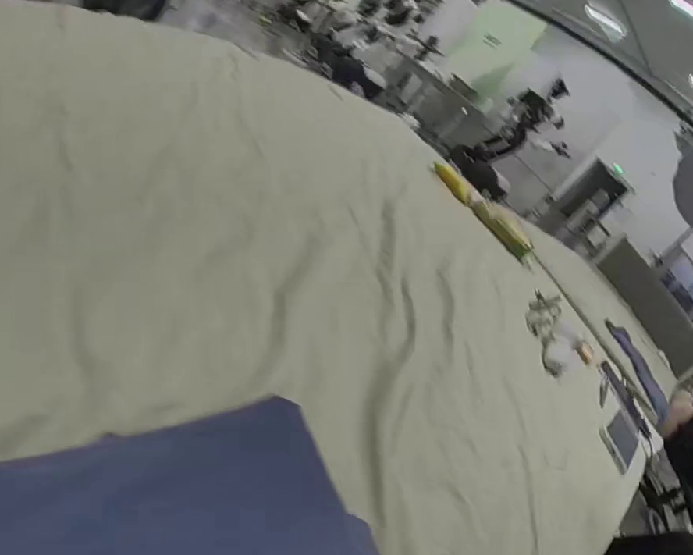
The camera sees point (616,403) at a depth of 67.7 centimeters.
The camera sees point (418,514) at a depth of 25.2 centimeters.
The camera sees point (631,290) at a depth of 298.3 centimeters.
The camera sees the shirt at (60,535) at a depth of 12.5 centimeters.
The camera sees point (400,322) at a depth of 40.7 centimeters.
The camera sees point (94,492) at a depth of 14.8 centimeters.
